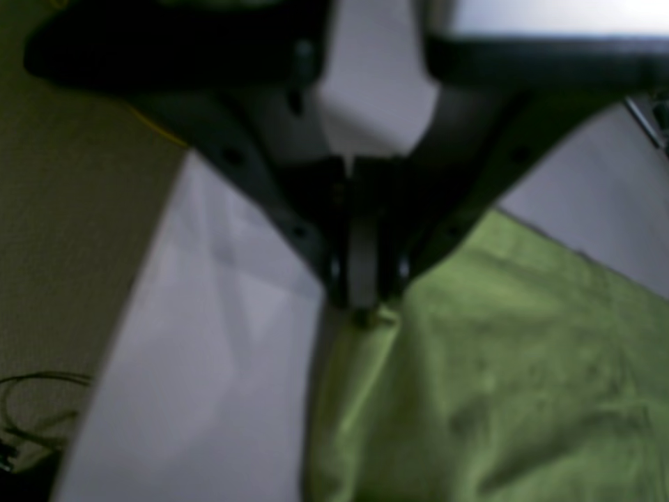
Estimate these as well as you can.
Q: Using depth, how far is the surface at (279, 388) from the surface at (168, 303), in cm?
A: 3 cm.
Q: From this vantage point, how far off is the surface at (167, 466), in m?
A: 0.08 m.
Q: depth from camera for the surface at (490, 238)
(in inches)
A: 7 in.
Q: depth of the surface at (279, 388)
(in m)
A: 0.09 m.
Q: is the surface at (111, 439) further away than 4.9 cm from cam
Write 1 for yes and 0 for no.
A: 1
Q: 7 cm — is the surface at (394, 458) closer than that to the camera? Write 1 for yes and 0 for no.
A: 0
